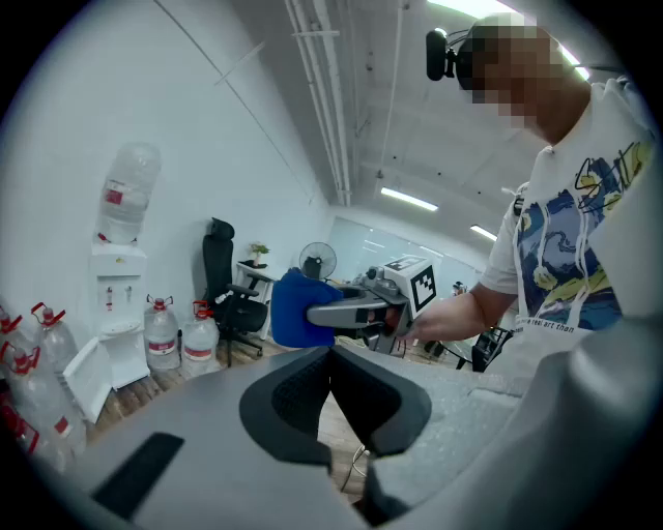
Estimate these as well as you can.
Let me know the depth of the spot at (377, 142).
274 centimetres
Now determine: the spot at (223, 297) or the spot at (262, 238), which is farther from the camera?
The spot at (262, 238)
If I drew a straight line from the spot at (223, 297) to the spot at (430, 134), how long would it be?
406 centimetres
